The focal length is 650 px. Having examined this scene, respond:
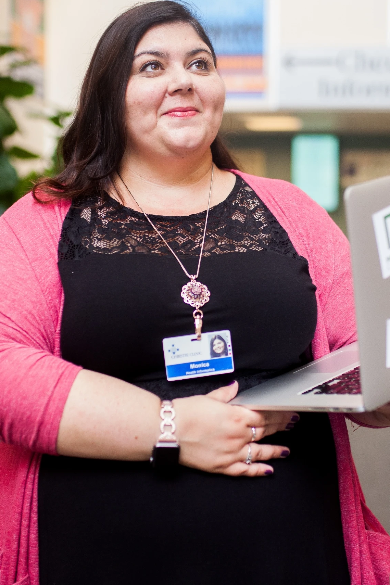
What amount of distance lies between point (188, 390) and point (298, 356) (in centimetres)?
19

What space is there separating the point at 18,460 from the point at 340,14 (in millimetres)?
5422

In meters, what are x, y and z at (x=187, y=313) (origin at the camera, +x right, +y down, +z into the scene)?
(-0.01, 0.03, 1.01)

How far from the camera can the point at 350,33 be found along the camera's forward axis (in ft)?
18.1

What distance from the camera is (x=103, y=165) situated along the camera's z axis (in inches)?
45.0

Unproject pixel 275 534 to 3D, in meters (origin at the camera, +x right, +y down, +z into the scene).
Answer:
(0.12, 0.36, 0.98)

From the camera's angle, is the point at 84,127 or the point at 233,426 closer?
the point at 233,426

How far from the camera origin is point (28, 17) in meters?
5.48

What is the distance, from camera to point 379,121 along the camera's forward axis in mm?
6318

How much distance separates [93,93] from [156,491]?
0.68 meters

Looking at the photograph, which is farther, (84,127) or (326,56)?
(326,56)

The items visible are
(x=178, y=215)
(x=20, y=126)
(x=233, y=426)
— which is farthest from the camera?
(x=20, y=126)

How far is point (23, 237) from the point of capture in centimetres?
103

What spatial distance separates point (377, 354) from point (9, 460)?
597mm

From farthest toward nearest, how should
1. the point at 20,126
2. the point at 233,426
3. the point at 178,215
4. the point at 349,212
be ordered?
the point at 20,126 > the point at 178,215 > the point at 233,426 > the point at 349,212

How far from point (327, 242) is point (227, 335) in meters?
0.29

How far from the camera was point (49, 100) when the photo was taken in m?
5.97

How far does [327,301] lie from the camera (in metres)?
1.15

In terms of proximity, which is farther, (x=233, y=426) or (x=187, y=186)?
(x=187, y=186)

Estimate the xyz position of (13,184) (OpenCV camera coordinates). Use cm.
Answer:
(-114, -68, 413)

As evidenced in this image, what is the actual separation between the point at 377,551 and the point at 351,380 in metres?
0.39

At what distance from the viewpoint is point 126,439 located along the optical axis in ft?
2.93

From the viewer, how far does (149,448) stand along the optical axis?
90 centimetres
